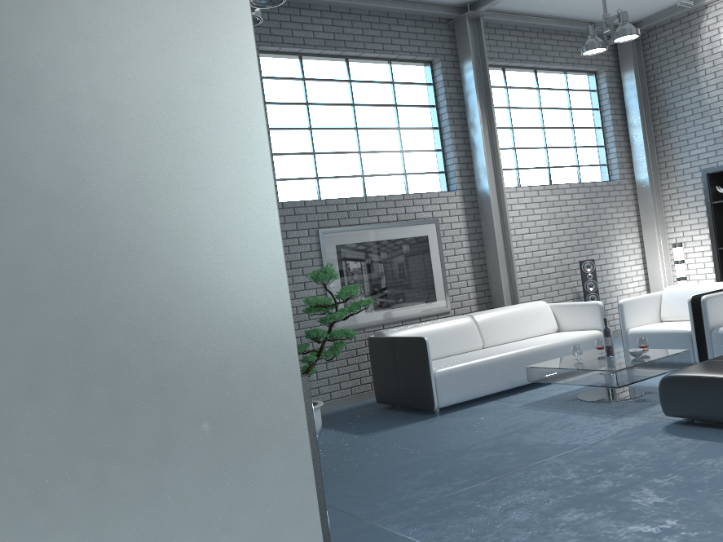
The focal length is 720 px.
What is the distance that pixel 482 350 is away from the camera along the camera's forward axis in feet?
22.1

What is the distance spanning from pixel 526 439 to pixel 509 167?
4.63m

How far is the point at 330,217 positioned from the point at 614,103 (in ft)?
15.5

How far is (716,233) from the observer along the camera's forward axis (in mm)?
8379

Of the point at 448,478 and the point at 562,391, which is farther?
the point at 562,391

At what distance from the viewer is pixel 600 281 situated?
359 inches

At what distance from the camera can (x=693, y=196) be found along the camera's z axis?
361 inches

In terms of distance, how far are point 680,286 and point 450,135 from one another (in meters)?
2.86

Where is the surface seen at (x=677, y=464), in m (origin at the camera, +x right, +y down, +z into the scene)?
(1.69, 1.03, 3.82)

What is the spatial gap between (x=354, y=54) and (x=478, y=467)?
4.74 m

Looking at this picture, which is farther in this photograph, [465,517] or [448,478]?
[448,478]

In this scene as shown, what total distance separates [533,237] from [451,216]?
4.12ft

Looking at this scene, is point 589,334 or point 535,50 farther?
point 535,50

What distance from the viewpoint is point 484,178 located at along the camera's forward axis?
7.87 m

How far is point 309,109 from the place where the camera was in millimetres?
7276

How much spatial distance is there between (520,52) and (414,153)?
2017 mm

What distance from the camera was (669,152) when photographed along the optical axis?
9393mm

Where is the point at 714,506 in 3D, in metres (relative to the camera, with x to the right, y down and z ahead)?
(1.57, 1.05, 3.18)

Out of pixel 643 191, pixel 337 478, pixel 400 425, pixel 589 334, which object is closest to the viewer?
pixel 337 478

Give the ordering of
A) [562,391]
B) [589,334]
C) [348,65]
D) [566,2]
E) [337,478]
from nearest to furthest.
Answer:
[337,478]
[562,391]
[589,334]
[348,65]
[566,2]

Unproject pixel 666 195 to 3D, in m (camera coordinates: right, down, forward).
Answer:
(4.03, -1.00, 9.50)

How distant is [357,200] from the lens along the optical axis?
7.27 metres

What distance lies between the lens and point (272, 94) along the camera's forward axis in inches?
278
